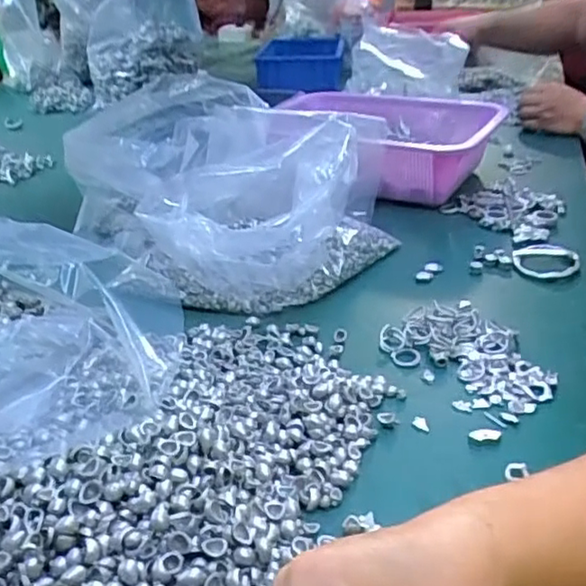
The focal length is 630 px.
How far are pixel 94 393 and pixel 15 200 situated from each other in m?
0.568

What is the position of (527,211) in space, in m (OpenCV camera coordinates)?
(0.252, -0.088, 0.674)

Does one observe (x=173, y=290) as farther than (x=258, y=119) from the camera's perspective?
No

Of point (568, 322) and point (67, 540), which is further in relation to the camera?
point (568, 322)

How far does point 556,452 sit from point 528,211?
351mm

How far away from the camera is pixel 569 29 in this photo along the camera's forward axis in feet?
3.256

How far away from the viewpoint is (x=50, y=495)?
1.044ft

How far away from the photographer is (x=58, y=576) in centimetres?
29.0

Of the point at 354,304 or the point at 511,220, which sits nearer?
the point at 354,304

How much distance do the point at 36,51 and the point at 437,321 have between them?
48.68 inches

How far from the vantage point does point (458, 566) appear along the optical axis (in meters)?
0.222

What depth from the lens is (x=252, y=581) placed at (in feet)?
1.018

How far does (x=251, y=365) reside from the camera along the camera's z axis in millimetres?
480

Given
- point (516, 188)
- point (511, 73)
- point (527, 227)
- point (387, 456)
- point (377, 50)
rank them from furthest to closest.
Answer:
point (511, 73) > point (377, 50) > point (516, 188) > point (527, 227) > point (387, 456)

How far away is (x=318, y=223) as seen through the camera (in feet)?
1.755

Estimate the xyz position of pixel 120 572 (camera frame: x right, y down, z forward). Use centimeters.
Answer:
(-8.1, 13.2, 29.5)

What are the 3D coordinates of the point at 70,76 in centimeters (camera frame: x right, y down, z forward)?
(-49.7, -48.5, 140.3)

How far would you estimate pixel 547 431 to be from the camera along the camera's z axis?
1.346 feet

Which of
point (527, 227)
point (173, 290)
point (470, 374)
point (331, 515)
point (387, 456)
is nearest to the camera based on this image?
point (331, 515)

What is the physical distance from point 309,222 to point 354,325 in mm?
95

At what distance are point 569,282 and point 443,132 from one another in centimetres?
35.1

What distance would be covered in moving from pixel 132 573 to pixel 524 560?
17.6 cm

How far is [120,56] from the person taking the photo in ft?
3.892
